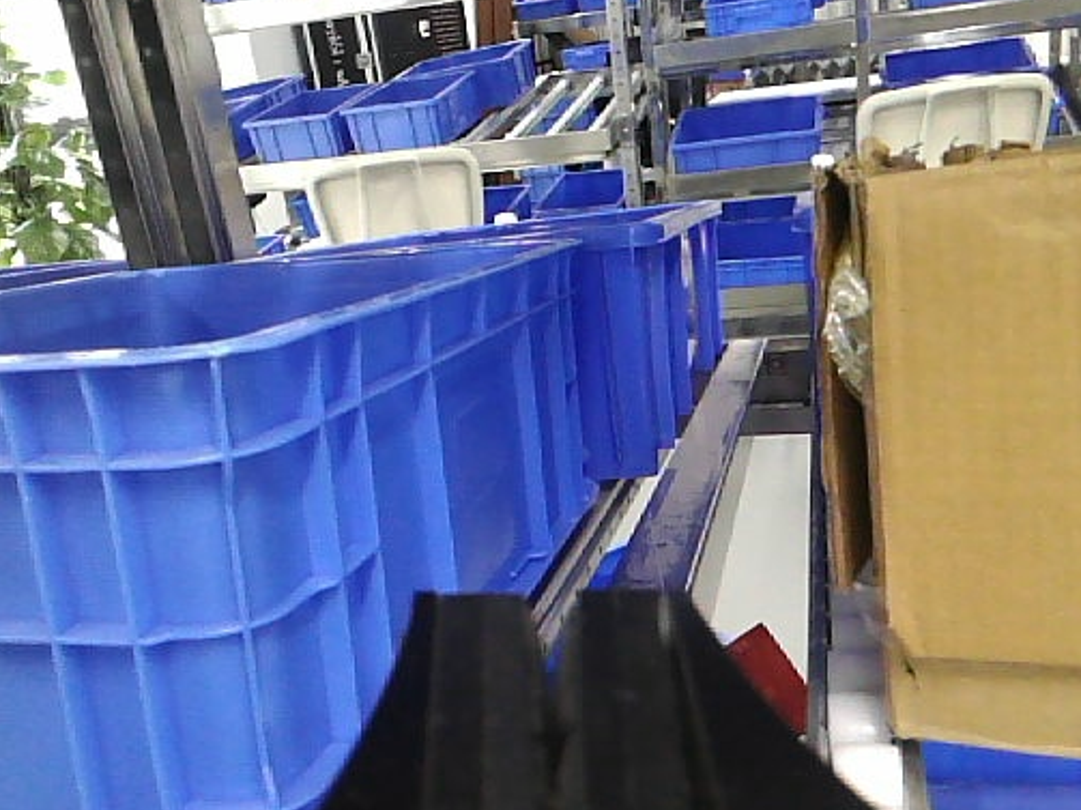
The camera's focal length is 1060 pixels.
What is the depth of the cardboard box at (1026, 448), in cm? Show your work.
Actual size ≈ 18.5 cm
Endpoints: (1026, 157), (1026, 746)
Size in pixels = 746 − 157 = 589 px
Distance from the camera = focal length × actual size ÷ size in pixels = 1060 × 18.5 ÷ 589 = 33.3 cm
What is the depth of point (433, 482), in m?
0.39
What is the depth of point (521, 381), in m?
0.52
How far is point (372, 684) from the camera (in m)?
0.35
